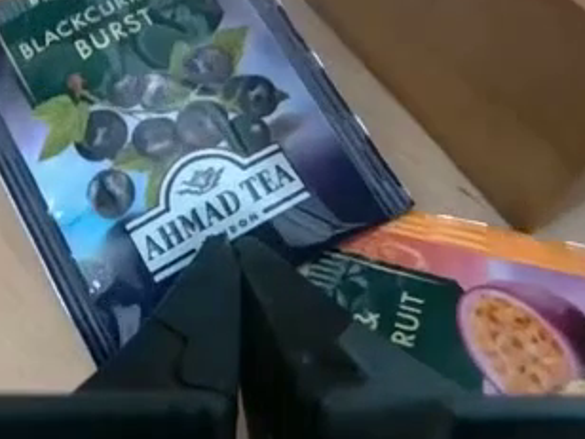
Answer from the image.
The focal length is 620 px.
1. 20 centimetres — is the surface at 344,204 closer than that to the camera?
yep
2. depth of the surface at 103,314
10.9 centimetres
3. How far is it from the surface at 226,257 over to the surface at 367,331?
2.9 centimetres
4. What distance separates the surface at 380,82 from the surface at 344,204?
3.1 centimetres
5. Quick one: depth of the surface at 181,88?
11.7 centimetres
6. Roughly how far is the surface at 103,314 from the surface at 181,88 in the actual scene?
4.5 centimetres
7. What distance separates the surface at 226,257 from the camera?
9.8 centimetres
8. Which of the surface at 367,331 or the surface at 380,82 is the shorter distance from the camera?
the surface at 367,331
